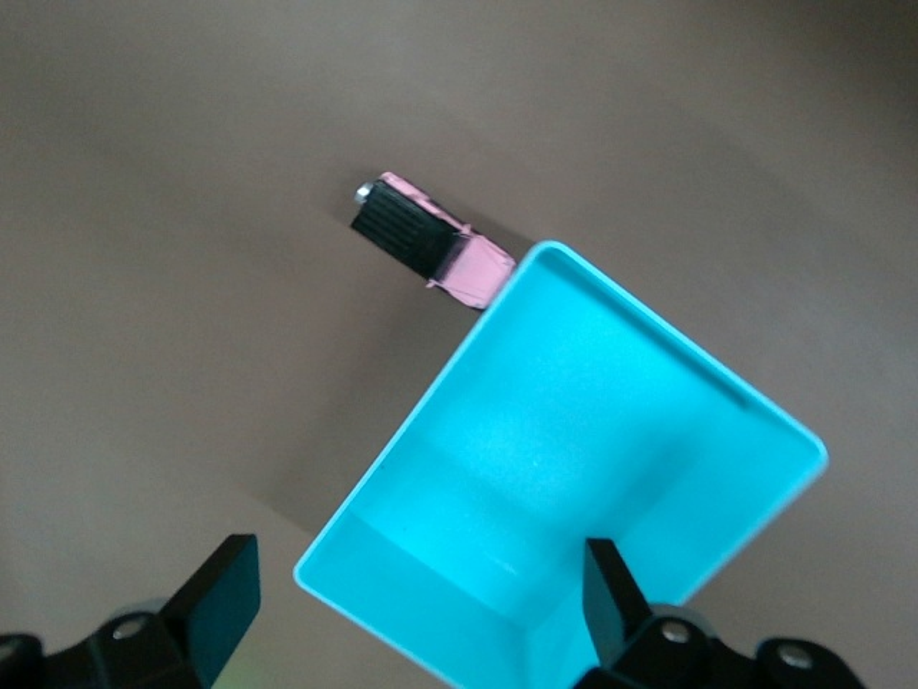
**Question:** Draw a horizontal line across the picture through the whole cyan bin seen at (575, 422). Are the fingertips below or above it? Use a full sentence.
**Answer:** The fingertips appear below the whole cyan bin seen at (575, 422) in the picture.

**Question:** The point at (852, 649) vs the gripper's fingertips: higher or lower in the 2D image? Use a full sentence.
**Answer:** In the 2D image, the point at (852, 649) appears lower than the gripper's fingertips.

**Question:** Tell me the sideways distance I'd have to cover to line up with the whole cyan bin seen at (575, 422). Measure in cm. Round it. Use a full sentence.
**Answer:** The lateral move that lines the hand up with the whole cyan bin is 11 centimetres to the right.

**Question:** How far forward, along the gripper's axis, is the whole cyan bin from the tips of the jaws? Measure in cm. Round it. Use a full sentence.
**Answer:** The forward distance from the fingertips along the tool axis to the whole cyan bin is 29 centimetres.

